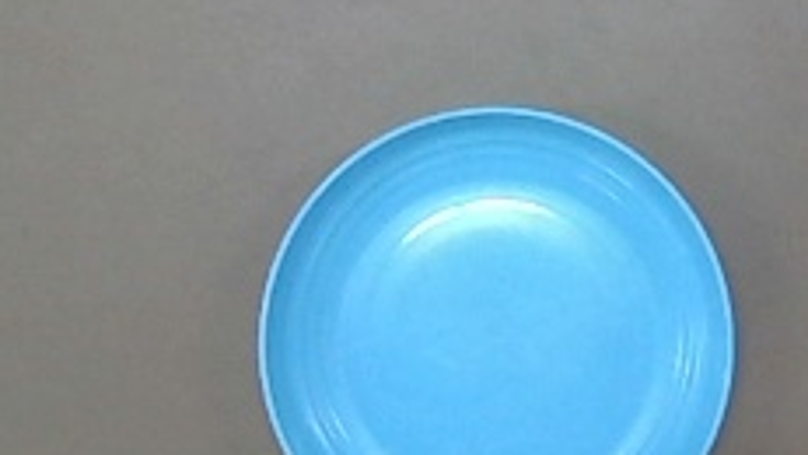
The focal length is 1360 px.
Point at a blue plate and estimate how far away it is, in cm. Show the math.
Location: (494, 337)
Edge pixels: (260, 346), (732, 346)
Size in pixels = 732 − 260 = 472 px
Real size ≈ 19.8 cm
Depth = focal length × real size / size in pixels = 1360 × 19.8 / 472 = 57.1 cm
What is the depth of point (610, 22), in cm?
59.2
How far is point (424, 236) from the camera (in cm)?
58.2
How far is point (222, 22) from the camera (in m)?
0.594
